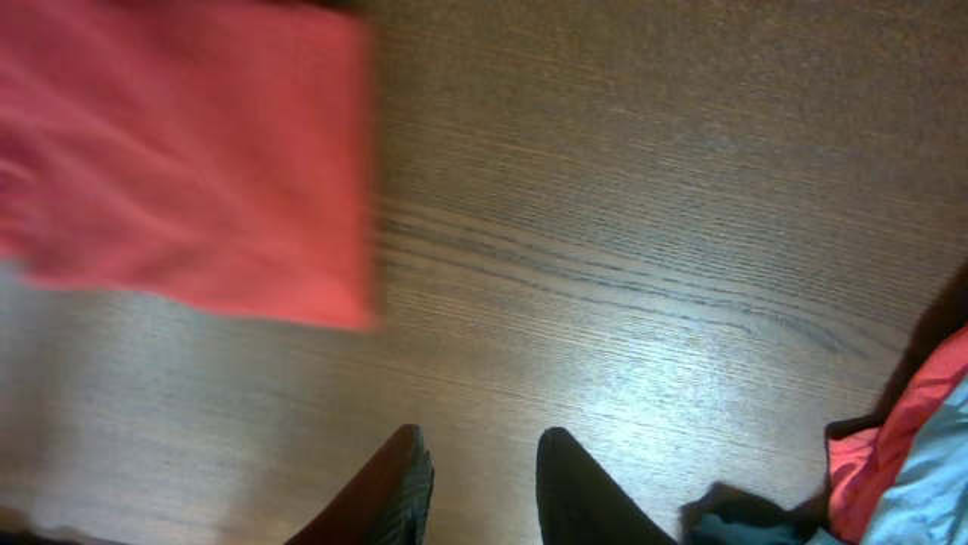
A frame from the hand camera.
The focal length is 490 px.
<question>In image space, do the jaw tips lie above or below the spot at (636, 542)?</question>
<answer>above</answer>
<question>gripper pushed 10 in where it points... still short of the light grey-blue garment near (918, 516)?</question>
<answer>no</answer>
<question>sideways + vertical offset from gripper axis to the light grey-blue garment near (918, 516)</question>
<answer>9.2 in to the right, 6.1 in down</answer>
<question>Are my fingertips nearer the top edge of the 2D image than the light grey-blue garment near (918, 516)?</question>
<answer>yes</answer>
